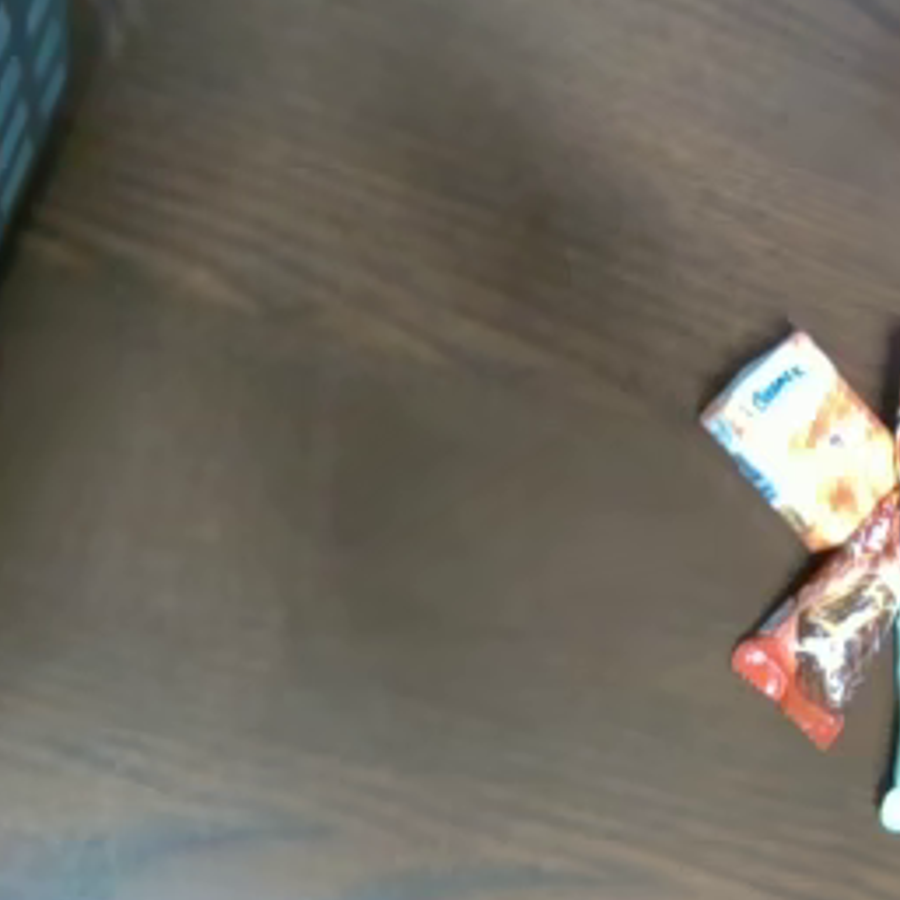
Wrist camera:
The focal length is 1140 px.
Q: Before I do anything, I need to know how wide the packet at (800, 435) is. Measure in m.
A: 0.054 meters.
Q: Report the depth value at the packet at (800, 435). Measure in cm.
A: 45.8 centimeters.
